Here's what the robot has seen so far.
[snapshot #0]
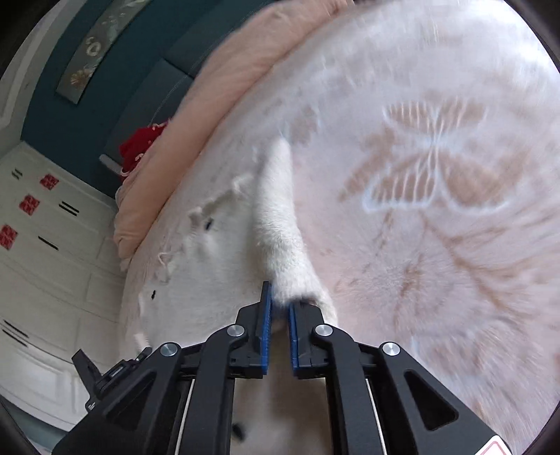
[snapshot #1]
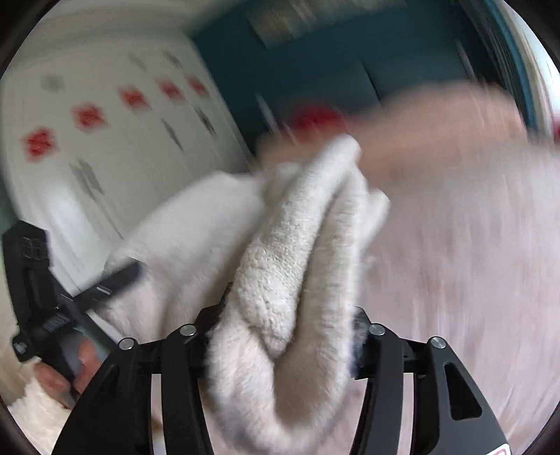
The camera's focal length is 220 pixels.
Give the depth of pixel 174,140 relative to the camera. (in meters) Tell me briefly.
1.34 m or so.
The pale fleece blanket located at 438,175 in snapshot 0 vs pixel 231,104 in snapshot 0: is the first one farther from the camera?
No
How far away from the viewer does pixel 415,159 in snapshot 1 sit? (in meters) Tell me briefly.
About 0.79 m from the camera.
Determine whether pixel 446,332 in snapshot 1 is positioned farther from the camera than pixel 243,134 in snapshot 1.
No
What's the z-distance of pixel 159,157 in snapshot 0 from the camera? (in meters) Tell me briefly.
0.67 m from the camera.
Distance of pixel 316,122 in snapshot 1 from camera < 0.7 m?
No
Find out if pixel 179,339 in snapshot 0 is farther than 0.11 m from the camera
Yes
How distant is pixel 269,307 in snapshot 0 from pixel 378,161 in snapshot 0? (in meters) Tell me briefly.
My estimate is 0.11 m.
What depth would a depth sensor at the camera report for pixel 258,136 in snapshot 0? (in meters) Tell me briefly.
The camera is 0.31 m from pixel 258,136 in snapshot 0.
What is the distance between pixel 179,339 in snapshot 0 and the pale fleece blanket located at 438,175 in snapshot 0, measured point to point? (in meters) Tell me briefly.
I get 0.28 m.
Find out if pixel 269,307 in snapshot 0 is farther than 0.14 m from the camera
No
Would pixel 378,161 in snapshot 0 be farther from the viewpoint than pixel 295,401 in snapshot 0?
Yes
